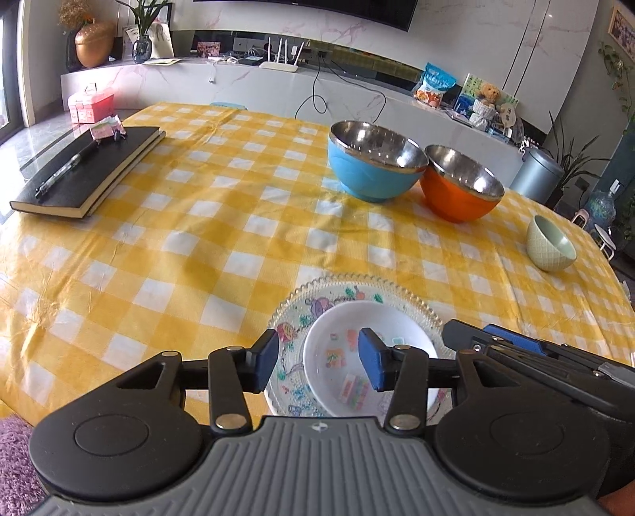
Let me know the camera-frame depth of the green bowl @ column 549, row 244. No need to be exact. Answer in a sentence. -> The green bowl @ column 549, row 244 lies at roughly 13 in from the camera.
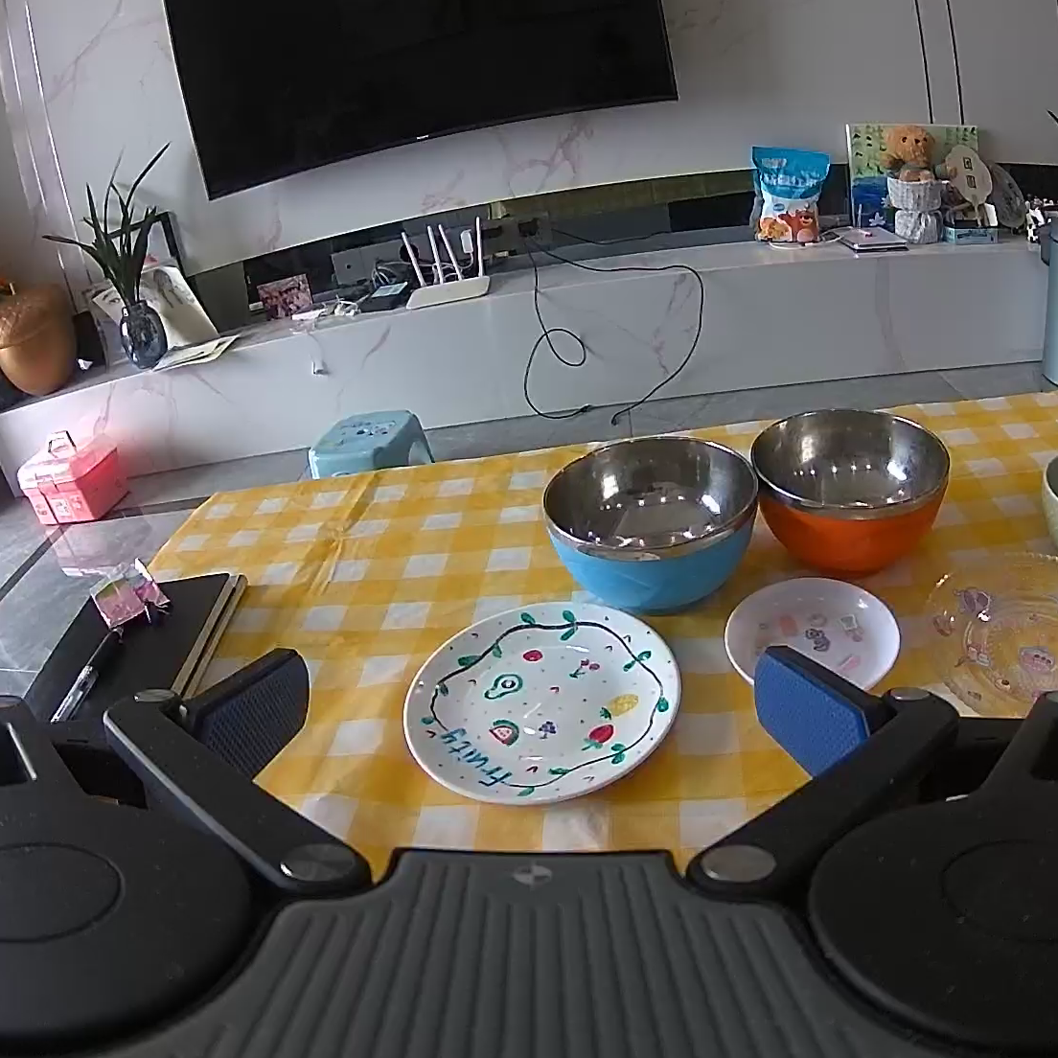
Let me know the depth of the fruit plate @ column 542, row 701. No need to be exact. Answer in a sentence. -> The fruit plate @ column 542, row 701 lies at roughly 15 in from the camera.
